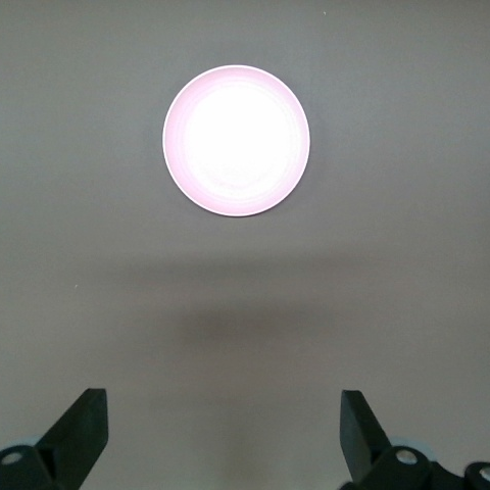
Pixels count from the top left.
> How wide is the pink plate, so I know how far to open the claw?
a. 421 mm
b. 618 mm
c. 287 mm
d. 195 mm
d
